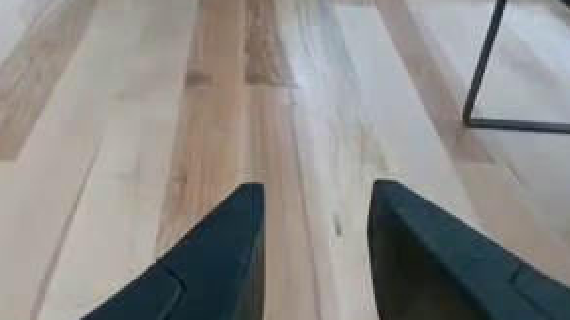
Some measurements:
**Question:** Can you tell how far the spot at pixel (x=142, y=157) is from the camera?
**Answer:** 35.7 centimeters

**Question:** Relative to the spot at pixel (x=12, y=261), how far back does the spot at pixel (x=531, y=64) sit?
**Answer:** 24.4 centimeters

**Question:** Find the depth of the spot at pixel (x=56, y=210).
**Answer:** 30.9 centimeters

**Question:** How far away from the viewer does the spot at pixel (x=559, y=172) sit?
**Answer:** 39.7 centimeters

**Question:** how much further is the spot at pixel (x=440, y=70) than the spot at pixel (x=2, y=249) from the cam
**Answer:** 21.2 centimeters

